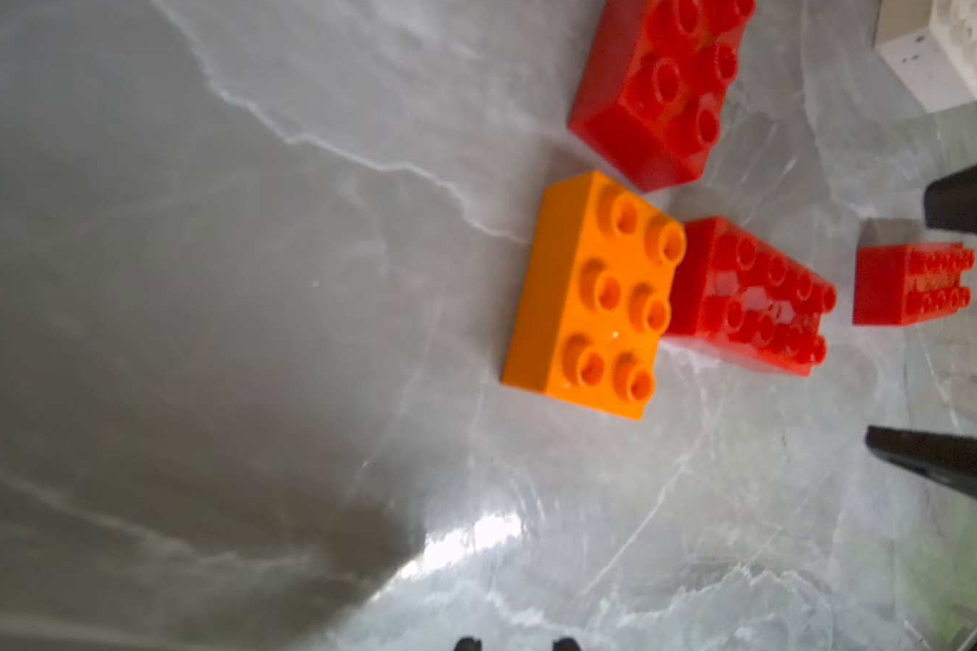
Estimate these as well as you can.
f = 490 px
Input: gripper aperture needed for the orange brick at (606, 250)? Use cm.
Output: Around 3.6 cm, I'd say.
